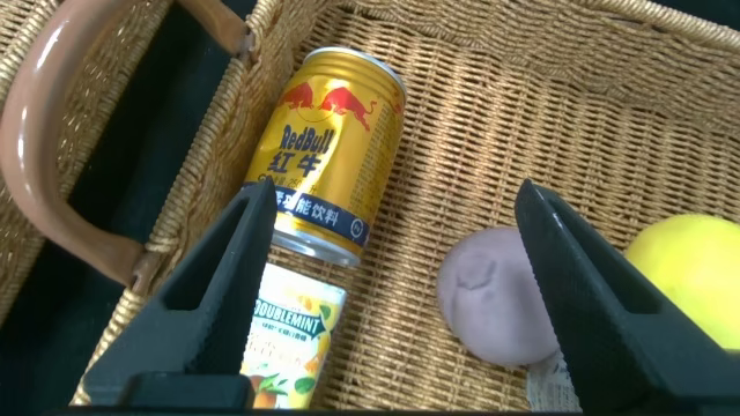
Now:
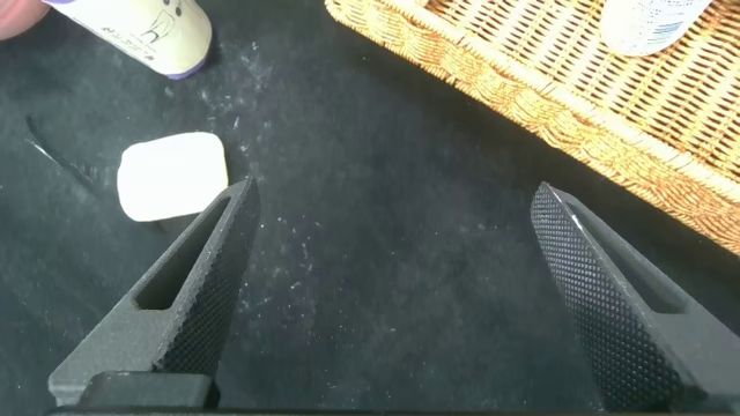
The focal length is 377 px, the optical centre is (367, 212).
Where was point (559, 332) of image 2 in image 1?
out of view
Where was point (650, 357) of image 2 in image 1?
on the gripper
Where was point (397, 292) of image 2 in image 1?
out of view
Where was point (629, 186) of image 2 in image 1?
out of view
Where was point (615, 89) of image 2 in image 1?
out of view
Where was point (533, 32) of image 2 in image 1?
out of view
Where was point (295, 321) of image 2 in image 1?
out of view
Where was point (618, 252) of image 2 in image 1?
on the gripper
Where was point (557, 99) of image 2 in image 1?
out of view
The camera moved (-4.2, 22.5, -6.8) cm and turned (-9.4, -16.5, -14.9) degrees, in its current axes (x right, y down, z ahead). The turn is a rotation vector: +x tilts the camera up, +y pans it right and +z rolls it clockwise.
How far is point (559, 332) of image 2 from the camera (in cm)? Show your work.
Match in image 1: out of view, so can't triangulate
Depth ≈ 25.5 cm
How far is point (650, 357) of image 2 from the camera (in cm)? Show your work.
Match in image 1: it moves with the camera, so can't triangulate
Depth ≈ 7.0 cm
